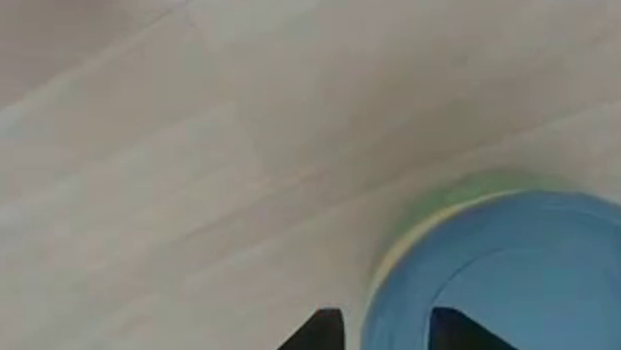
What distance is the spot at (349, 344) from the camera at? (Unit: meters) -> 0.15 meters.
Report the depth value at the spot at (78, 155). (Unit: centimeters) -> 15 centimeters.
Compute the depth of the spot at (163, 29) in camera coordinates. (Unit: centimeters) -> 15 centimeters.
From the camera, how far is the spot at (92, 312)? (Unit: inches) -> 6 inches.
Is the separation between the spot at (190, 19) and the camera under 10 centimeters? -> Nope.
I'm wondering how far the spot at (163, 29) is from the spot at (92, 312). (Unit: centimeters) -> 7 centimeters.
